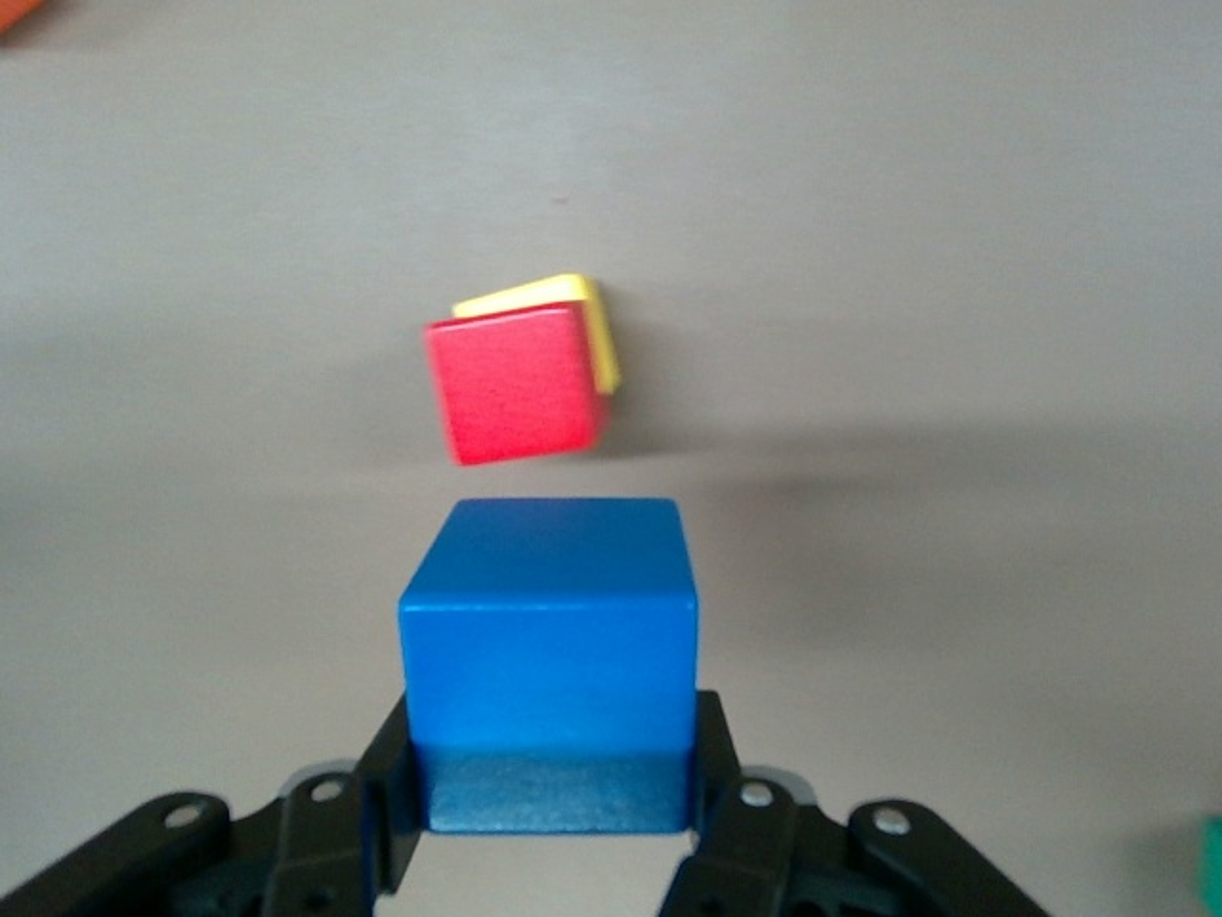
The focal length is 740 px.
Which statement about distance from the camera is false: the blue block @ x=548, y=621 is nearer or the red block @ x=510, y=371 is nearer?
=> the red block is nearer
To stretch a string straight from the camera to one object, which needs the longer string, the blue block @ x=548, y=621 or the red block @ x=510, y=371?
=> the red block
